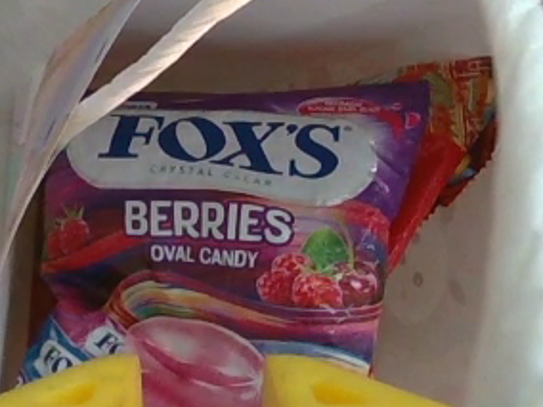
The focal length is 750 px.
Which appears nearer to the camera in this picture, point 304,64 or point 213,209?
point 213,209

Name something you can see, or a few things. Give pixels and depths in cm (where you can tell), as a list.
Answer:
- rope handle (515, 148)
- purple candy packet (228, 226): 22.3 cm
- red packet (452, 107): 26.0 cm

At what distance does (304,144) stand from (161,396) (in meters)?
0.085

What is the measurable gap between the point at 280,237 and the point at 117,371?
0.452 ft

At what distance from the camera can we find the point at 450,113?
0.849 ft

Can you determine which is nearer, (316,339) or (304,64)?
(316,339)

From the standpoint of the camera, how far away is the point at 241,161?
231 millimetres

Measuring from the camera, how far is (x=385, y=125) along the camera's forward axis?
0.239 metres

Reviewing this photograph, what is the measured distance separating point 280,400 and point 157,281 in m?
0.146

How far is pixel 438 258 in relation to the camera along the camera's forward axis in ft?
0.971

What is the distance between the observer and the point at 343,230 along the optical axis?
0.222 metres

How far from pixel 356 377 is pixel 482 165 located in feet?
0.624

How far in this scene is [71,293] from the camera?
23.1 cm

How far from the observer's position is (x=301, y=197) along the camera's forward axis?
22.5cm

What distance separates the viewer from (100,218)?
23.1cm

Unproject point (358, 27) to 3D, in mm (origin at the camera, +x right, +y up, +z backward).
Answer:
(28, 58, -245)

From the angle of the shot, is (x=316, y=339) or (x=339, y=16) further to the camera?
(x=339, y=16)

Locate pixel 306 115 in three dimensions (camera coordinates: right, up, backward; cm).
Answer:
(1.1, 2.8, -24.1)
